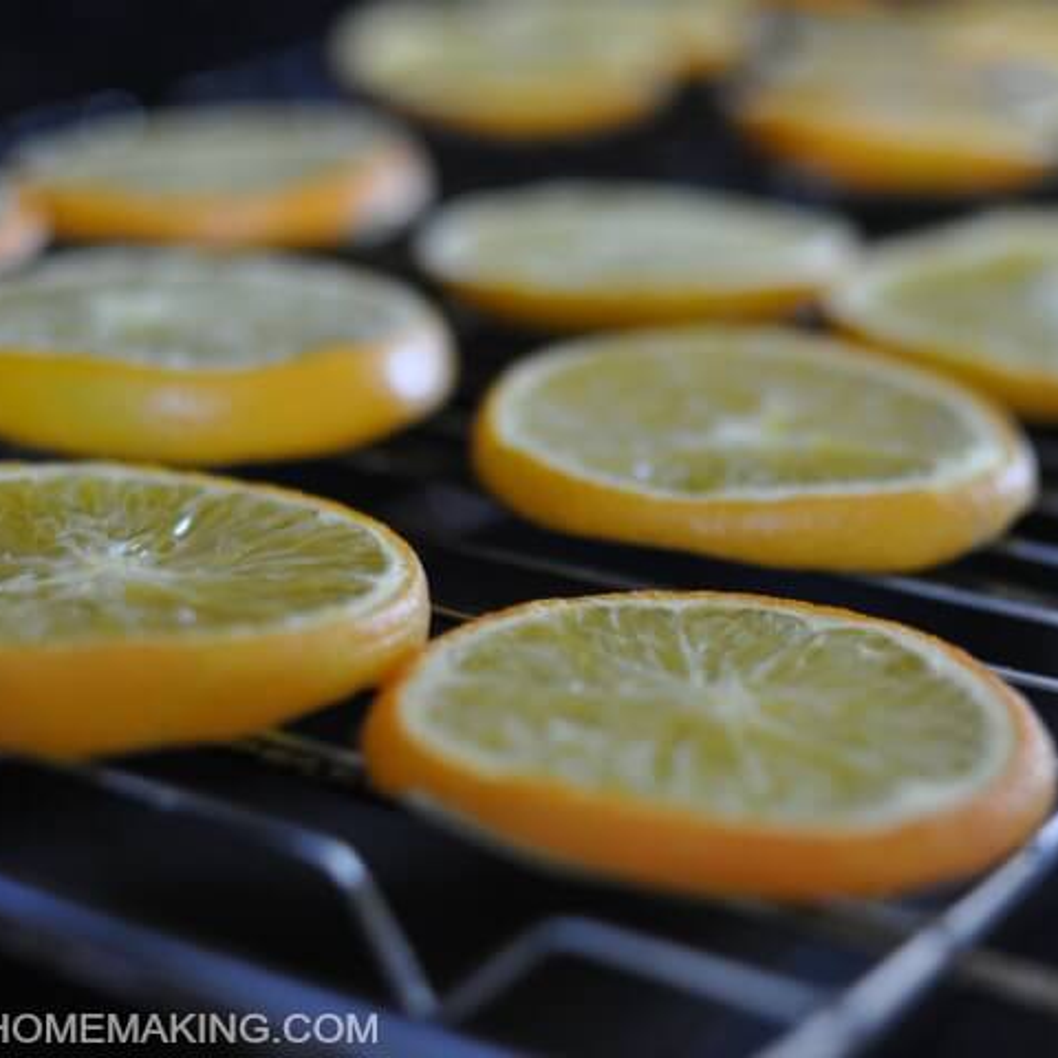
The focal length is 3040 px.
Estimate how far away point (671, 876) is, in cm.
29.1
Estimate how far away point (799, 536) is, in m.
0.38
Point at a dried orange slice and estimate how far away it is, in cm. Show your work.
Pixel: (715, 746)
Edges: (371, 713), (1052, 772)
Apparent size = √((1052 - 371)² + (772 - 713)²) = 684 px
Physical size ≈ 6.9 cm
Depth = focal length · physical size / apparent size = 3040 · 6.9 / 684 = 30.7 cm
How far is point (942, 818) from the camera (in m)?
0.30
